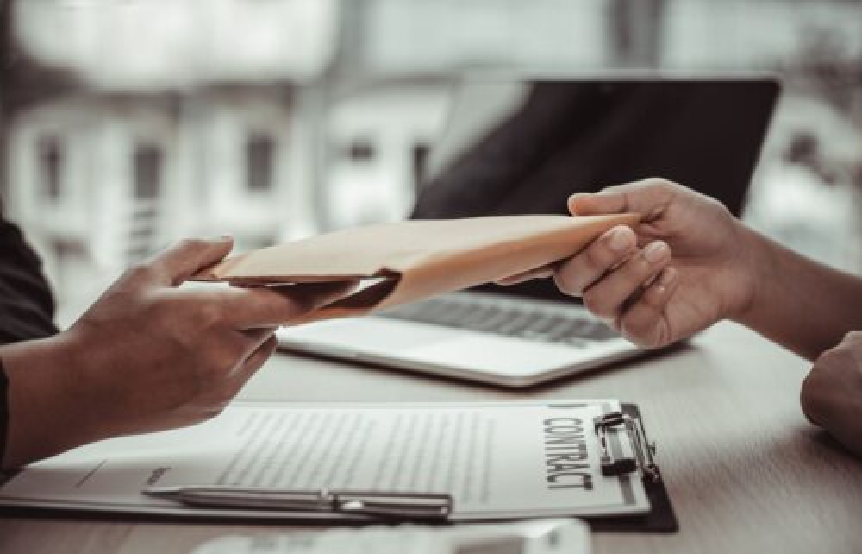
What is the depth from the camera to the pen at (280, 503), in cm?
55.5
